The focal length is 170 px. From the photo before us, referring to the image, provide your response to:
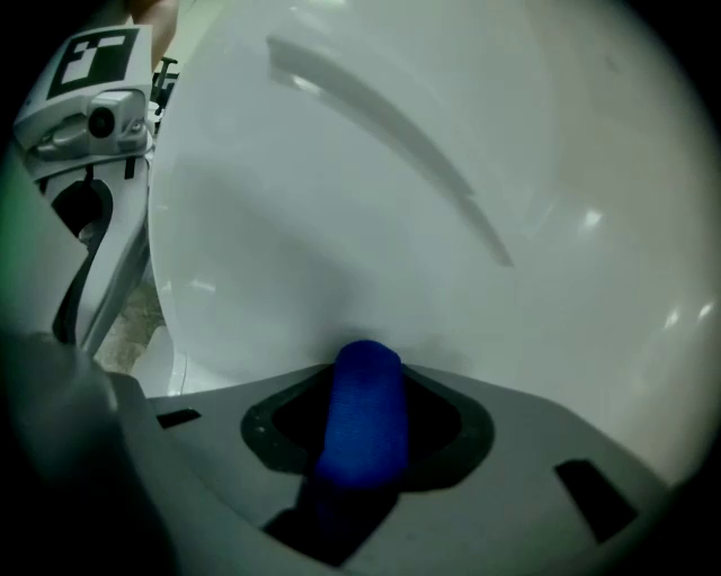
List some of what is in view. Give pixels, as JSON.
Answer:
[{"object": "blue cloth", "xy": [363, 412]}, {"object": "water dispenser cabinet", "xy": [451, 225]}]

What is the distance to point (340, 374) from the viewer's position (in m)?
0.084
